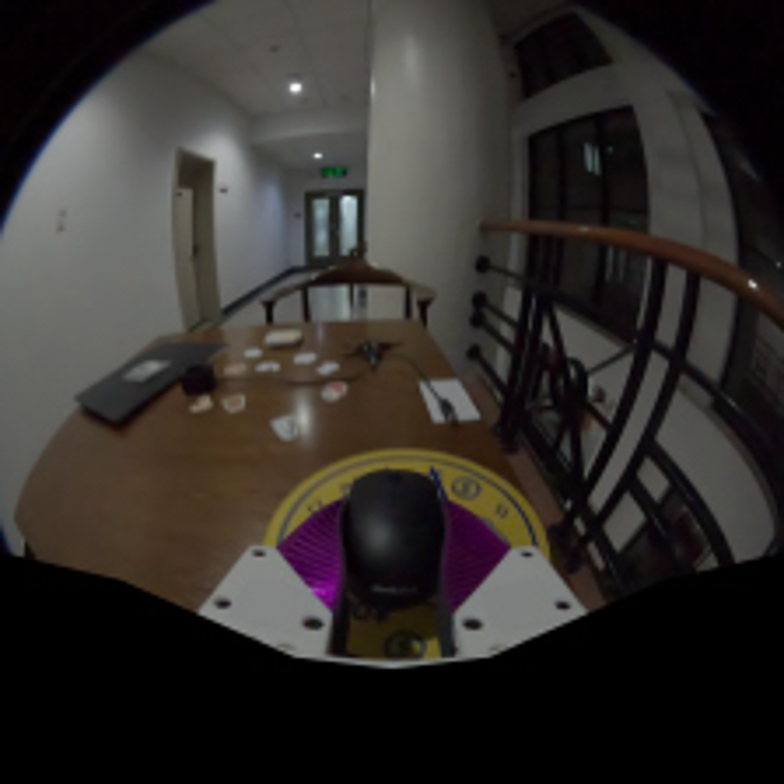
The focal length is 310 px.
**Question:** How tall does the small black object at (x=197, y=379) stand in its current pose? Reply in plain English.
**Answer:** Its top is 0.031 m up.

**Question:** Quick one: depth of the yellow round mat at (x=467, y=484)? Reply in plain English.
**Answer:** 0.262 m or so.

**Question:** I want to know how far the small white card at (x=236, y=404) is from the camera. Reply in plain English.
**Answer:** 0.375 m or so.

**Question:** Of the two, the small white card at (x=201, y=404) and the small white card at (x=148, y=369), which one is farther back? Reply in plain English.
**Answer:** Looks like the small white card at (x=148, y=369).

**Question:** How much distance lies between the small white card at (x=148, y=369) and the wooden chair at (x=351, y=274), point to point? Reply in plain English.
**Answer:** It's about 1.025 m.

